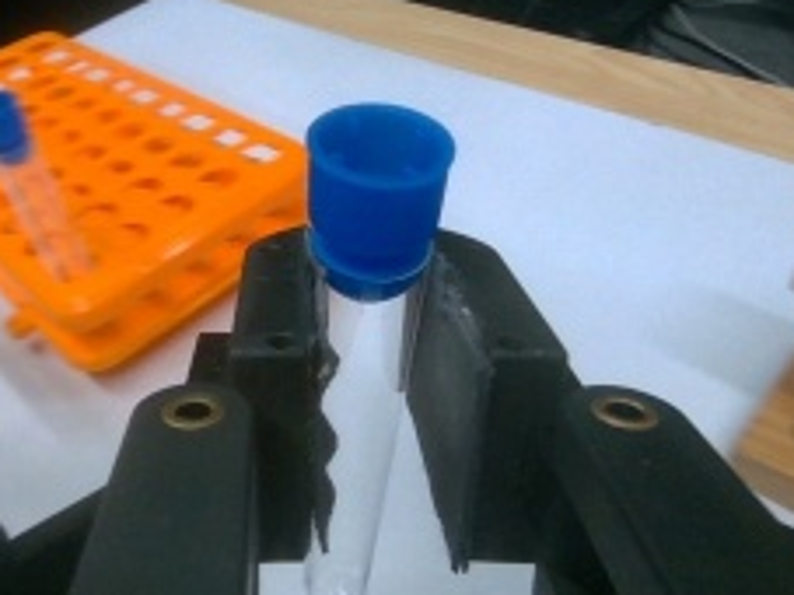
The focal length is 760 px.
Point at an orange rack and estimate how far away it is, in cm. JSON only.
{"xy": [180, 176], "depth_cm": 31.3}
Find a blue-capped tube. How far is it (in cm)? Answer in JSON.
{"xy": [26, 176], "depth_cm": 24.1}
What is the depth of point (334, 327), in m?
0.09
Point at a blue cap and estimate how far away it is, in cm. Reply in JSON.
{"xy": [379, 145], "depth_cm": 7.8}
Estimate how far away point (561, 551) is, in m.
0.07
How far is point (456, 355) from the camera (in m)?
0.08
